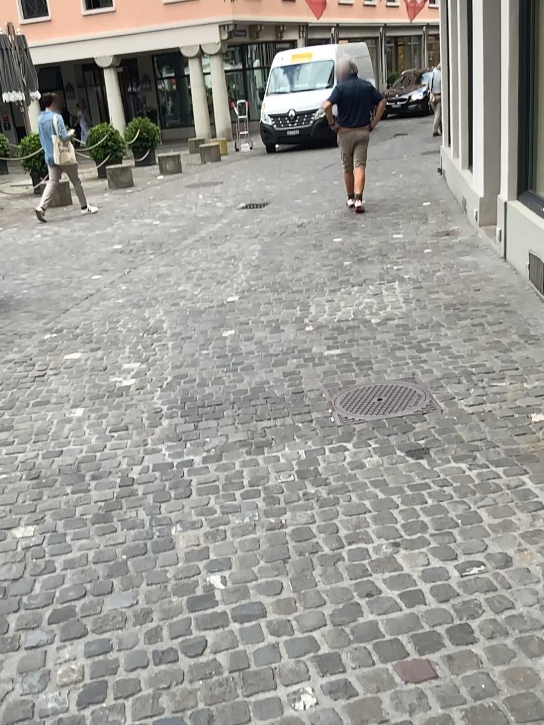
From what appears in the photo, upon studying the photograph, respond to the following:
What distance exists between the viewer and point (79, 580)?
117 inches

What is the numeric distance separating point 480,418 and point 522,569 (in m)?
1.32

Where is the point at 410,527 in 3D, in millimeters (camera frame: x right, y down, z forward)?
(514, 612, 3080)

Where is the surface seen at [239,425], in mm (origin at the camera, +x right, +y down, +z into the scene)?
(-170, 326, 4263)

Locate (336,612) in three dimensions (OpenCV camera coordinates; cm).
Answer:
(20, 79, 262)

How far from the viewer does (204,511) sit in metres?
3.42

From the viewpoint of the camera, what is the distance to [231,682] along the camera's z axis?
7.70 feet

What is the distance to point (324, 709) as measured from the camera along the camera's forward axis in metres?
2.19

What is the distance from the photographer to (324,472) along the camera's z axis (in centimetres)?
362

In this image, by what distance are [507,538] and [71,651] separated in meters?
1.52

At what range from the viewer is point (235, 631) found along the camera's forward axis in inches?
102

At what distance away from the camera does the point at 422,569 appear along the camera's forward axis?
2792 mm

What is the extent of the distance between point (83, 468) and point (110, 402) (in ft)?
2.92

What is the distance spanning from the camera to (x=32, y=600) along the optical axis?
2881 millimetres

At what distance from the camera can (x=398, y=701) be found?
2183mm
